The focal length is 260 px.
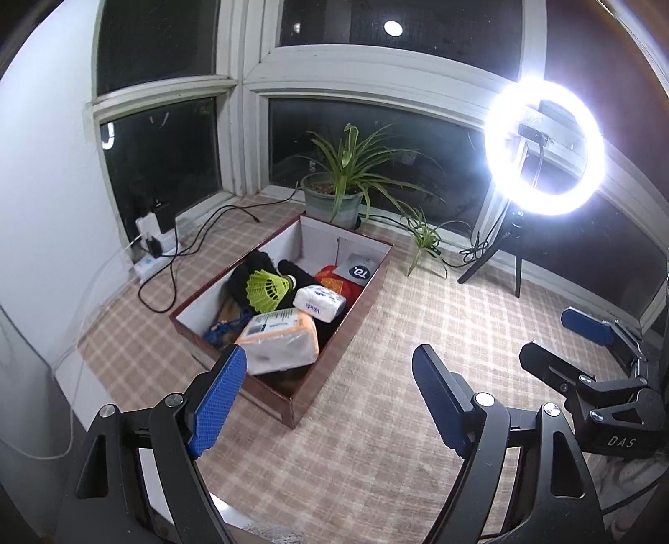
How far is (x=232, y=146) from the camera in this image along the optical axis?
625mm

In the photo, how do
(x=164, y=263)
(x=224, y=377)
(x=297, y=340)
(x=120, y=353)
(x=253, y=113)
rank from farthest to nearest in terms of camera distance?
(x=253, y=113) > (x=164, y=263) > (x=120, y=353) > (x=297, y=340) > (x=224, y=377)

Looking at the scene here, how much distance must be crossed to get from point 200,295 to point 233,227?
348mm

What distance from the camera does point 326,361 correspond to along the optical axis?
27.5cm

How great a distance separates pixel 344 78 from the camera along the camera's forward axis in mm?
442

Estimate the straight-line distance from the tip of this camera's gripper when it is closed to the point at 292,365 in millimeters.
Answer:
134

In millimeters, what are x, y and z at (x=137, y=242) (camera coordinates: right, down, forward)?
(-415, -76, 433)

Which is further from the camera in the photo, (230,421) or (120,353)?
(120,353)

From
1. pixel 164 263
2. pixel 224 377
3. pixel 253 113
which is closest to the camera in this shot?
pixel 224 377

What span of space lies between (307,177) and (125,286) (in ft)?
1.616

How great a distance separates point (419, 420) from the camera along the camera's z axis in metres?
0.287

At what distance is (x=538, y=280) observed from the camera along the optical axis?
54.4cm

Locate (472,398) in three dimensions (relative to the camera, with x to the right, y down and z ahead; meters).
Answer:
(0.050, 0.042, 0.072)

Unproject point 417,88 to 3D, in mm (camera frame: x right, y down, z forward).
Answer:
(183, -394, 401)

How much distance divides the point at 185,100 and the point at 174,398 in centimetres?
66.9

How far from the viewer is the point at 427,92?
1.307 ft

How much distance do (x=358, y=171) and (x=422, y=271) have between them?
10.67 inches

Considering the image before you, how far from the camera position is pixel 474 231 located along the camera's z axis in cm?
58.9

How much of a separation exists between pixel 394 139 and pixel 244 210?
0.444 meters

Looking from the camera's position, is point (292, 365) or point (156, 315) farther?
point (156, 315)

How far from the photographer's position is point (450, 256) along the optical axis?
0.587 metres

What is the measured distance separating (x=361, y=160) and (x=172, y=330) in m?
0.518

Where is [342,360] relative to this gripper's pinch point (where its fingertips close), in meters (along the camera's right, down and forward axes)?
(0.018, 0.084, 0.225)

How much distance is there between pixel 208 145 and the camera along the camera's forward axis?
59.3 cm

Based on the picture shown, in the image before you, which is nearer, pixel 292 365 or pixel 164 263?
pixel 292 365

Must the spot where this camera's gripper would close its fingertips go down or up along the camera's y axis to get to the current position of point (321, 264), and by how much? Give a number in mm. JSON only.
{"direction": "up", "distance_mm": 62}

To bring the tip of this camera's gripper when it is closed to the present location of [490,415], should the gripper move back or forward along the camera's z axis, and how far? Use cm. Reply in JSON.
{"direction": "back", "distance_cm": 6.8}
